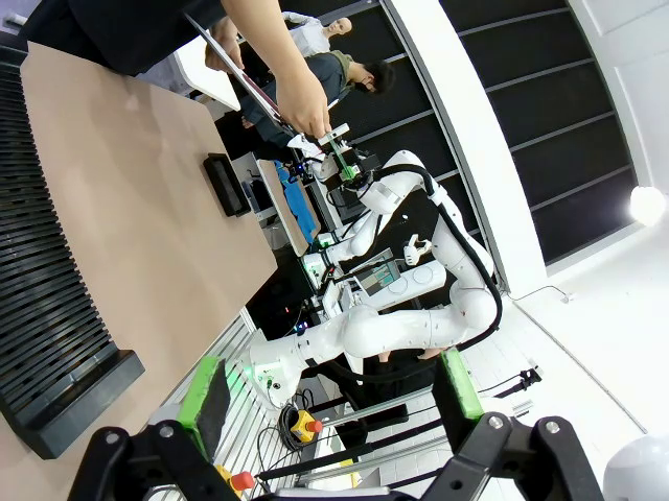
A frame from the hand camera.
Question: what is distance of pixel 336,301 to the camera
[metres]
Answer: 2.43 meters

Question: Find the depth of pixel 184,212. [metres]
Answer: 0.76 meters

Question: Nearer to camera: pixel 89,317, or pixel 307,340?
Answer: pixel 89,317

